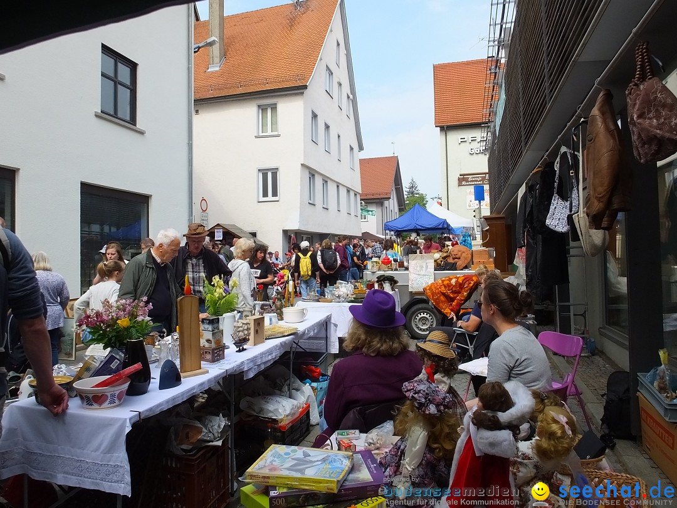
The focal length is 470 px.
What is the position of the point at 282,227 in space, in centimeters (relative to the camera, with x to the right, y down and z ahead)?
(-231, -107, 1931)

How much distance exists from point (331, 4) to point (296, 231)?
11.7 metres

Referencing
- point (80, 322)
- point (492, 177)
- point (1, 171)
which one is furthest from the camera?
point (492, 177)

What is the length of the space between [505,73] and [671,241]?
665 centimetres

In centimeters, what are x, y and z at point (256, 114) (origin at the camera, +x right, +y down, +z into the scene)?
(-344, -586, 1972)

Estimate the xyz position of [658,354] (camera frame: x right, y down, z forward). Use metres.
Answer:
(2.77, 0.87, 4.06)

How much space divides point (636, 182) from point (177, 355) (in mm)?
3942

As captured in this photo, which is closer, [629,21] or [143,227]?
[629,21]

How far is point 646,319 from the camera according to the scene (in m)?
4.07

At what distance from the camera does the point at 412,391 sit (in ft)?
7.36

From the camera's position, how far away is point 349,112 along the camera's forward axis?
2775 centimetres

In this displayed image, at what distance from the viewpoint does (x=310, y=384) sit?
16.7 ft

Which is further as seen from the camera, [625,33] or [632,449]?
[632,449]

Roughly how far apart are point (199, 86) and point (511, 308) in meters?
20.3

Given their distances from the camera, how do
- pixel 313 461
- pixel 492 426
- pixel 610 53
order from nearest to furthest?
1. pixel 492 426
2. pixel 313 461
3. pixel 610 53

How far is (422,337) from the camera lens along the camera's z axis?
8641mm

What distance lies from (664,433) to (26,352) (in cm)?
427

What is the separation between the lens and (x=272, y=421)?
4.00 m

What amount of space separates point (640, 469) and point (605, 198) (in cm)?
230

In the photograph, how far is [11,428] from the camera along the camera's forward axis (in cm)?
254

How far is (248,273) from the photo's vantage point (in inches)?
245

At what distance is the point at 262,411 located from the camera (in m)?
4.04

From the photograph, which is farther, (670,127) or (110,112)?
(110,112)
